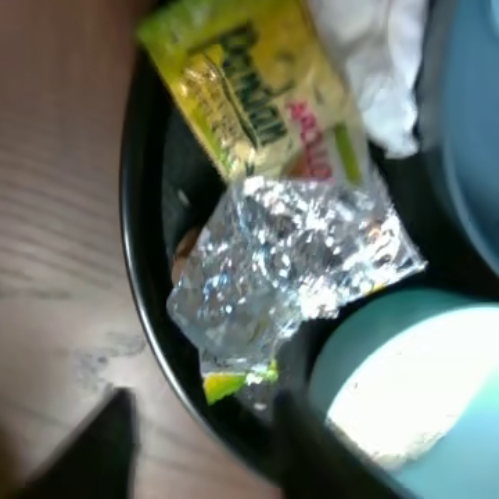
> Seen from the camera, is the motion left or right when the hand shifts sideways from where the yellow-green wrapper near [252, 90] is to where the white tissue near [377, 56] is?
right
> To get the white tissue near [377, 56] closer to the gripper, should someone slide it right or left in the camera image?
left
